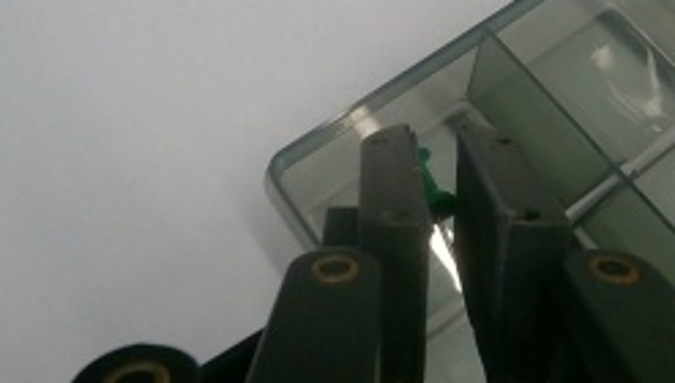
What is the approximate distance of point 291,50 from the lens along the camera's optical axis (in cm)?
19.0

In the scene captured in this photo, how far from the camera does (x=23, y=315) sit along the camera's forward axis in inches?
6.67

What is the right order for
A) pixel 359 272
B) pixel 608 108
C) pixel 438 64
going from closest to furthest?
pixel 359 272 < pixel 438 64 < pixel 608 108

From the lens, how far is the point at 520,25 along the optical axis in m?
0.16

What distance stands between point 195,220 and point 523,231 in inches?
4.72

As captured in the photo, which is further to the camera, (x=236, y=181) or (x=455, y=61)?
(x=236, y=181)

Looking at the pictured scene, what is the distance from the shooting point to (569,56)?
18.2 centimetres

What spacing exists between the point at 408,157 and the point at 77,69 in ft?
0.46

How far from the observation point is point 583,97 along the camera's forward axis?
0.582 feet

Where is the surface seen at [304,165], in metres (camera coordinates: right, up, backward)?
(-0.008, 0.007, -0.145)

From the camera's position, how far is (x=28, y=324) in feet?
0.55

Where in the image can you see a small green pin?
[430, 190]

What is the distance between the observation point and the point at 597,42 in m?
0.18

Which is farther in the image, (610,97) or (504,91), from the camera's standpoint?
(610,97)

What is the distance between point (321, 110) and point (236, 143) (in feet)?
0.09

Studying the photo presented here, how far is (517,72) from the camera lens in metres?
0.14

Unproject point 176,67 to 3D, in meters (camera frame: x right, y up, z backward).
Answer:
(-0.051, 0.040, -0.190)

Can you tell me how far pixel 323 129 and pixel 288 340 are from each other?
3.36 inches
